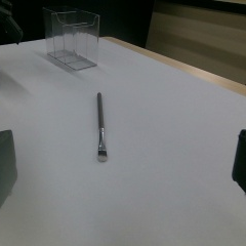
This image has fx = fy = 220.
From the camera's point of view, which is nearer: the black brush near column 100, row 123 or the point at column 174, row 46?
Answer:
The black brush near column 100, row 123
Is the point at column 231, row 77 in front of the point at column 59, row 149, as seen from the camera? True or false?
Answer:
False
Range to the point at column 22, row 130?
Answer:
27.6 cm
distance the black brush near column 100, row 123 and the point at column 22, row 130
Answer:
10.1 cm
how far is it the point at column 3, row 59 to the point at column 174, row 46
Answer:
136.4 cm
Along the viewing direction, how far away is the point at column 171, row 75?
Answer:
46.6 cm
i need the depth for the point at column 216, row 142
Answer:
29.3 cm
Roughly how far is the point at column 59, row 149 from the point at column 231, row 77 in the actual scene?
Answer:
146.8 cm
